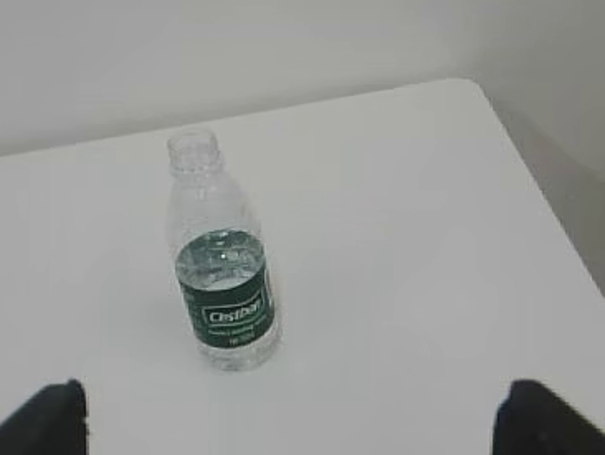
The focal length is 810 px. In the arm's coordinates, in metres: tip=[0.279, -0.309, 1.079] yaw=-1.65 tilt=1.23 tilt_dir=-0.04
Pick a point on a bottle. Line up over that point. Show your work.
Bottle: pixel (223, 272)
Going straight down, the gripper lands: below the image
Offset right in the image: about -0.061 m
Offset up in the image: about 0.270 m
Image right, in the arm's axes = (cos(yaw), sin(yaw)) = (cos(-1.65), sin(-1.65)) = (-0.079, -0.997)
Image up, in the arm's axes = (-sin(yaw), cos(yaw)) = (0.997, -0.079)
Move = offset right * image right + offset up * image up = -0.061 * (-0.079, -0.997) + 0.270 * (0.997, -0.079) = (0.274, 0.039) m
New position = tip + move = (0.279, -0.309) + (0.274, 0.039) = (0.553, -0.270) m
Length of the move = sqrt(0.274^2 + 0.039^2) = 0.277 m
Lined up before the move (within 0.02 m)? 0.277 >= 0.02, so no
